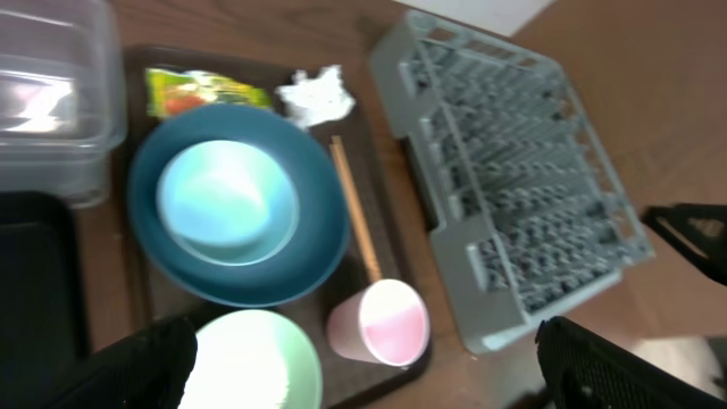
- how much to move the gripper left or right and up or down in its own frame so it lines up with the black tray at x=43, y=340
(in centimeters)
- 23.1 cm left; 13.0 cm down
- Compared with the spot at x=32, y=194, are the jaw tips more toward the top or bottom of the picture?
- bottom
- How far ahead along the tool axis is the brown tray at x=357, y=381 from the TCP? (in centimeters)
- 19.5 cm
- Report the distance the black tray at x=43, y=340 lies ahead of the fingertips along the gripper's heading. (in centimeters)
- 12.1 cm
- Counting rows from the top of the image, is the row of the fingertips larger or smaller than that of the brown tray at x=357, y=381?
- smaller
